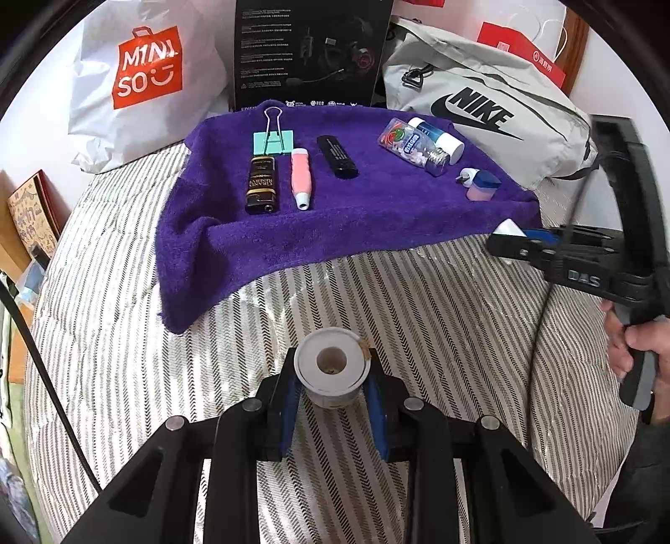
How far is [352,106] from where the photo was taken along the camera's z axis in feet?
0.871

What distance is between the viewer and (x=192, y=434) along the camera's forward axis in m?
0.065

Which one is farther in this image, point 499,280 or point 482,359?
point 499,280

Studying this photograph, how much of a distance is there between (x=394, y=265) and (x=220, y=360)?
0.130m

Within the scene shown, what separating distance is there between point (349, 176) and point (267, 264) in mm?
122

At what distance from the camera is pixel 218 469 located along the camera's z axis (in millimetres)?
48

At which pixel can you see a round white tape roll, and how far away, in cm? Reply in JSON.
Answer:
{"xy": [332, 363], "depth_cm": 10.4}

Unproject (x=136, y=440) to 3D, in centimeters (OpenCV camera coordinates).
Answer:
(-11.1, 8.5, 9.5)

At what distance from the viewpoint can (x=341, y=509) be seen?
3.67 inches

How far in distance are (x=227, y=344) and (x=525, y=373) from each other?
203mm

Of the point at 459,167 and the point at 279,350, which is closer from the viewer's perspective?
the point at 279,350

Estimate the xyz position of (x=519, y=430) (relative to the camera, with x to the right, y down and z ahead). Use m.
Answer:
(0.125, 0.093, 0.118)

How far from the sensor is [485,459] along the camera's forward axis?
0.163ft

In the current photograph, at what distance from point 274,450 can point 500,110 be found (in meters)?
0.438

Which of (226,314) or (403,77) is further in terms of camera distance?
(403,77)

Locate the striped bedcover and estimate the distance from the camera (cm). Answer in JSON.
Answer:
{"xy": [440, 318], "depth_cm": 15.9}

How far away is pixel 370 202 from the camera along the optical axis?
206 mm

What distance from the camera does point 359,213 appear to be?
0.493 ft

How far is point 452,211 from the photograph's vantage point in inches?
6.67
